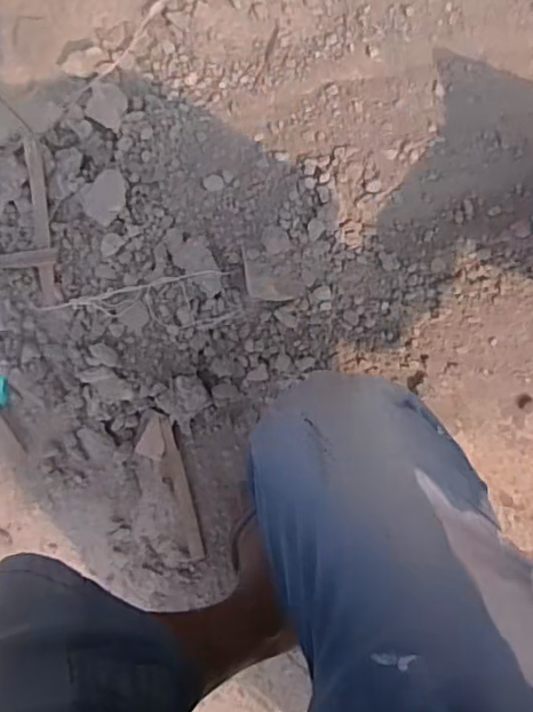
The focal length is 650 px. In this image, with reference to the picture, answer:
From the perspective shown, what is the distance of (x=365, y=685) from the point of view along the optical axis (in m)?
0.443

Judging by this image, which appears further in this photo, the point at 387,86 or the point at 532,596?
the point at 387,86

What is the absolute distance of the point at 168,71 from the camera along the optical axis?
74.8 centimetres

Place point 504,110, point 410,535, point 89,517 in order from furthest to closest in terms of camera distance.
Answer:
point 89,517
point 504,110
point 410,535

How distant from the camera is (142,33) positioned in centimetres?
75.1

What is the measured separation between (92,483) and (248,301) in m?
0.313

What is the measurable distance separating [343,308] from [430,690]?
1.349 feet

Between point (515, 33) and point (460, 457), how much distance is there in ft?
1.591

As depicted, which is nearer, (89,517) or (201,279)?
(201,279)

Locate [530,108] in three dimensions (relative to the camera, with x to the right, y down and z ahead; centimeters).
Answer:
(28.9, -27.2, 71.7)

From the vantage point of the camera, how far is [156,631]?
491 millimetres

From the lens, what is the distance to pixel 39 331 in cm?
77.7

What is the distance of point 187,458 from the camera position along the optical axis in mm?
803

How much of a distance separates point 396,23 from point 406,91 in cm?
7.4

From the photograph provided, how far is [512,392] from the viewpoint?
2.446 feet

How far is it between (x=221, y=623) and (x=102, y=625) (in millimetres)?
212

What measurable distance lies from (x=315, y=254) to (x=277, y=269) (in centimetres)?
4.5

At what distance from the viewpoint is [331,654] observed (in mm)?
470

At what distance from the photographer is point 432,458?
0.499 m

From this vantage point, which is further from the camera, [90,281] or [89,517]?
[89,517]

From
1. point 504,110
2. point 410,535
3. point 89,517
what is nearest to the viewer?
point 410,535

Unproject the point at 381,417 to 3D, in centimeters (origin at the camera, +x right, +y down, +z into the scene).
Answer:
(8.6, 4.6, 48.8)

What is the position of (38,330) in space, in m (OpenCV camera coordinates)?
(-0.275, -0.031, 0.777)
